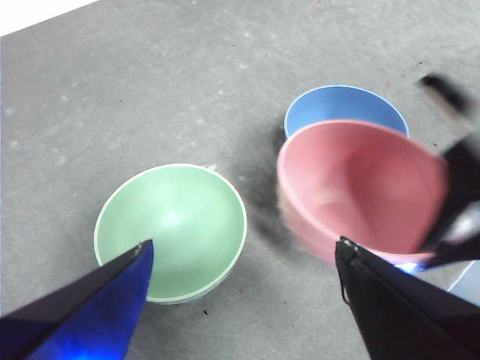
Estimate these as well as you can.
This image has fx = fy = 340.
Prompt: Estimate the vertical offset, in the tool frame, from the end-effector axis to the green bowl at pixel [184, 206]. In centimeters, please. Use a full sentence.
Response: For the arm to point straight at the green bowl at pixel [184, 206], its up/down shift in the gripper frame is 10.1cm down.

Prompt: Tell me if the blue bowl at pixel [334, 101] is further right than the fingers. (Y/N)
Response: Y

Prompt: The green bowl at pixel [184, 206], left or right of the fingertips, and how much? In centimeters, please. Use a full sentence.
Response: The left-right offset of the green bowl at pixel [184, 206] with respect to the end effector is 7.4cm to the left.

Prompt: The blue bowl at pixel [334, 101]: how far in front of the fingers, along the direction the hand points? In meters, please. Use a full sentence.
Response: The along-axis distance from the fingertips to the blue bowl at pixel [334, 101] works out to 0.380m.

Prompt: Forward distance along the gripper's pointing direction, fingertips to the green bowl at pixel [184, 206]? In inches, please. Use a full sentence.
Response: Only counting the approach direction, the green bowl at pixel [184, 206] is forward of the fingertip plane by 10.1in.

